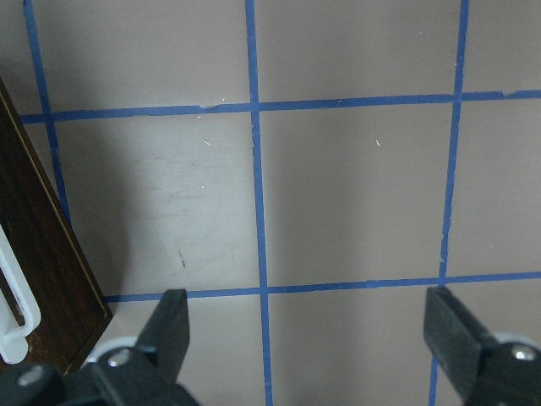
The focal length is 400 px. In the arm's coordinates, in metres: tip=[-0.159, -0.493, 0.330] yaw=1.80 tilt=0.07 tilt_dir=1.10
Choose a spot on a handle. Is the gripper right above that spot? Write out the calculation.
Handle: pixel (13, 346)
Spot straight below the gripper: (279, 167)
Offset right in the image ≈ -0.239 m
Offset up in the image ≈ -0.127 m
Image right, in the arm's axes = (cos(yaw), sin(yaw)) = (cos(1.80), sin(1.80)) = (-0.227, 0.974)
Image up, in the arm's axes = (-sin(yaw), cos(yaw)) = (-0.974, -0.227)
Move = offset right × image right + offset up × image up = -0.239 × (-0.227, 0.974) + (-0.127) × (-0.974, -0.227) = (0.178, -0.204) m
Goal = tip + move = (-0.159, -0.493) + (0.178, -0.204) = (0.019, -0.697) m
Distance to move = √(0.178² + (-0.204)²) = 0.271 m
Lined up (within 0.02 m)? 0.271 ≥ 0.02, so no
